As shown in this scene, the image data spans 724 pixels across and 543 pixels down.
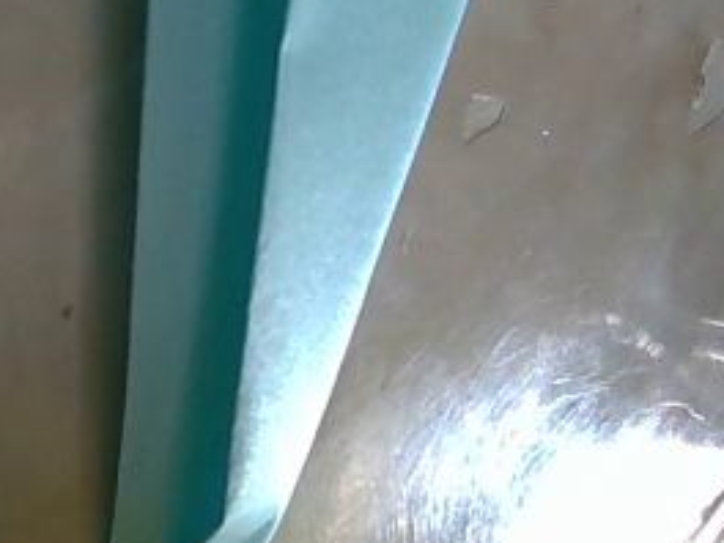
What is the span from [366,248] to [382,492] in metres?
0.04

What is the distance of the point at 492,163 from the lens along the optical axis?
0.365 feet

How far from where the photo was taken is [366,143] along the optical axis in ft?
0.28

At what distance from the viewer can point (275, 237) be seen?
3.08 inches

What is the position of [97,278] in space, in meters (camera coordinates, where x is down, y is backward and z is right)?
(0.000, -0.071, -0.018)

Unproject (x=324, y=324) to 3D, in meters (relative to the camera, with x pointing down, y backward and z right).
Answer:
(0.004, -0.088, -0.003)

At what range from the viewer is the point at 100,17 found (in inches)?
2.54

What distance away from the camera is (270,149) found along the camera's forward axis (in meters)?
0.07

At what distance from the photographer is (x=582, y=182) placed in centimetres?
13.1

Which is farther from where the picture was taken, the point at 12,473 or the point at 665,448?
the point at 665,448

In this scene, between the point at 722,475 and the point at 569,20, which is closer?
the point at 569,20

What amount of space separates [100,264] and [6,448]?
1.3 centimetres

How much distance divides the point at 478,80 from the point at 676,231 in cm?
6.9

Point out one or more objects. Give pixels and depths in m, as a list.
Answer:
- folded strip [305, 42]: 0.073 m

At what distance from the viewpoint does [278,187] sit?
77 millimetres

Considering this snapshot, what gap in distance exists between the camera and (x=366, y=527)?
4.44 inches

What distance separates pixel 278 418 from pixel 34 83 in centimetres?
3.6

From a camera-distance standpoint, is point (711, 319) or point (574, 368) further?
point (711, 319)
